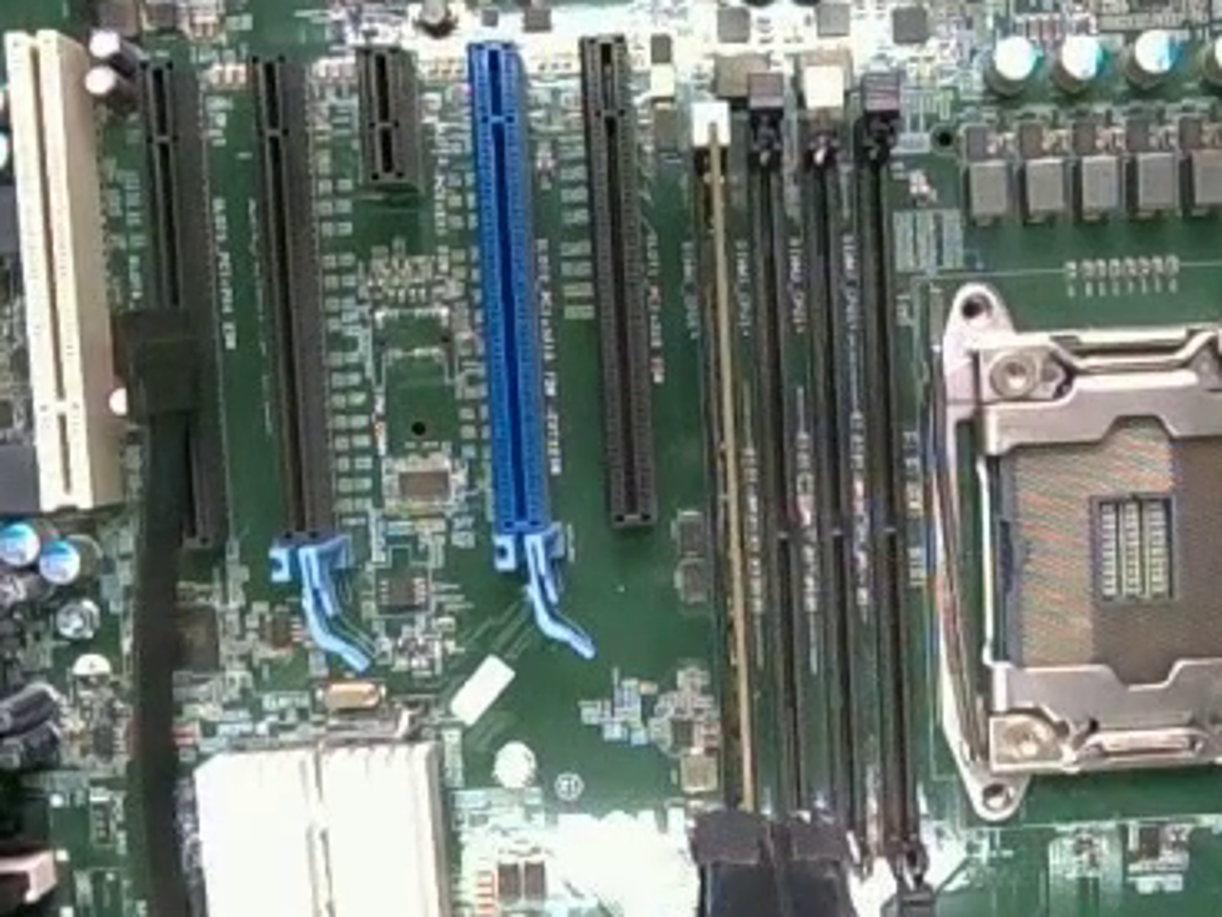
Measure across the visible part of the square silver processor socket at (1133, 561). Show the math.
Physical size ~ 8.3 cm
Opposite edges: (1127, 329), (1140, 764)
Size in the image = sqrt((1140 - 1127)**2 + (764 - 329)**2) = 435 px
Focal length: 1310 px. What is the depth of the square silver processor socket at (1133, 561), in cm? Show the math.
Depth = focal length * physical size / size in the image = 1310 * 8.3 / 435 = 25.0 cm
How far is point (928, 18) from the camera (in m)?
0.247
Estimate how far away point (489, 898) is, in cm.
25.6
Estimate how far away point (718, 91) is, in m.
0.242
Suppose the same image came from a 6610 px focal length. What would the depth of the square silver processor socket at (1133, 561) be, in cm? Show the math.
Depth = focal length * physical size / size in the image = 6610 * 8.3 / 435 = 126.1 cm
